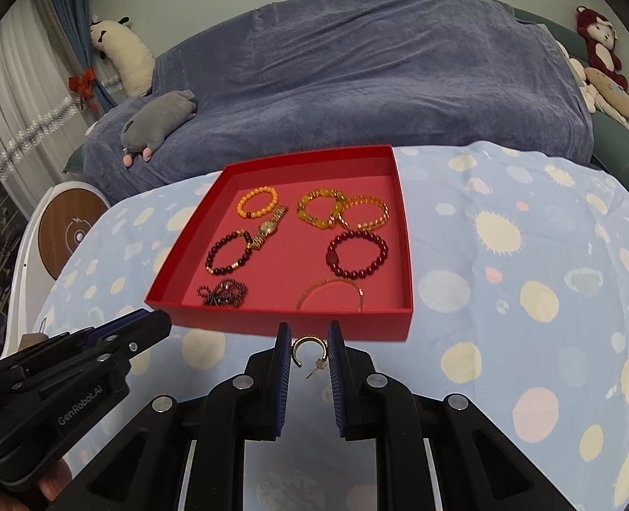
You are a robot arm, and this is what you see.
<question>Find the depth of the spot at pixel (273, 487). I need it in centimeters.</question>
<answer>13.5 centimeters.</answer>
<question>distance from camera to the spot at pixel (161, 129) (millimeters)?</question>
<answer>933 millimeters.</answer>
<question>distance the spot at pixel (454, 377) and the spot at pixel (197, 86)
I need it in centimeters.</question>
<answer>159.5 centimeters.</answer>
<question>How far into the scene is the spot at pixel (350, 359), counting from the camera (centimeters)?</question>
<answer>9.2 centimeters.</answer>
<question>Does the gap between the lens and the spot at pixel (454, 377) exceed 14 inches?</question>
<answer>No.</answer>
